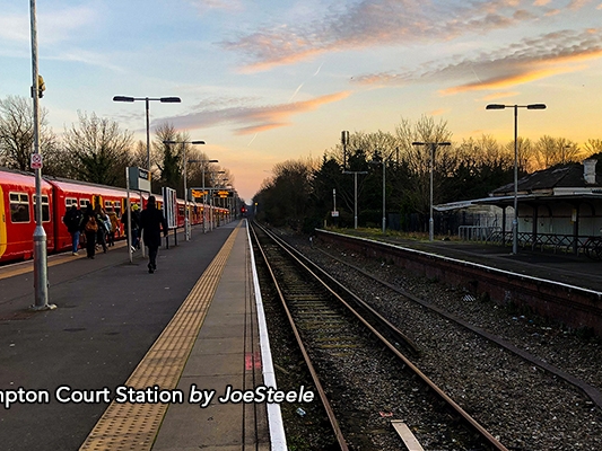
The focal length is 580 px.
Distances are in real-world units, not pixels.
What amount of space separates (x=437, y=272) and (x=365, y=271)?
5.34 m

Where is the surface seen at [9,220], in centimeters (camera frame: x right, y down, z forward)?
(-842, -15, 1741)

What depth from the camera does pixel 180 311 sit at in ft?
31.8

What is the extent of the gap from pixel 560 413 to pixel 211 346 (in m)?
4.17

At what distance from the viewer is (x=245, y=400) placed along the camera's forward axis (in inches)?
201

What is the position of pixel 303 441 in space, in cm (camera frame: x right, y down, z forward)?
(2, 197, 527)

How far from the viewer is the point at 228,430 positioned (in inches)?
175

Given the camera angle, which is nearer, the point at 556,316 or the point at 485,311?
the point at 556,316

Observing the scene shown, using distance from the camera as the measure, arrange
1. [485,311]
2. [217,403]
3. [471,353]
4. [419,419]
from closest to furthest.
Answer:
[217,403] → [419,419] → [471,353] → [485,311]

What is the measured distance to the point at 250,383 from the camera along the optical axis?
5.57 meters

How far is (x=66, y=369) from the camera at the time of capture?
6205 millimetres

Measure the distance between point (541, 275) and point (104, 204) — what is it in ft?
70.7

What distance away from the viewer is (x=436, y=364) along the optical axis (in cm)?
863

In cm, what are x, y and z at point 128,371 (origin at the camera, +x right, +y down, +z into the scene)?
(-176, 150, 605)

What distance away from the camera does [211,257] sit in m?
21.4

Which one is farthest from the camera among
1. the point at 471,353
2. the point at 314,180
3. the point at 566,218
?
the point at 314,180

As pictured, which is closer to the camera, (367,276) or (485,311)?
(485,311)

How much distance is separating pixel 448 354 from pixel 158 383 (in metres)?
5.34

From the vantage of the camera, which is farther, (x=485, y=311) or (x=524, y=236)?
(x=524, y=236)

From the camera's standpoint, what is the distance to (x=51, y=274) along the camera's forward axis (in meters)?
14.8

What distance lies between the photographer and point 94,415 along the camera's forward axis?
482 cm

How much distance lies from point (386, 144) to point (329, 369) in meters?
70.2

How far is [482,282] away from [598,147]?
6663 cm
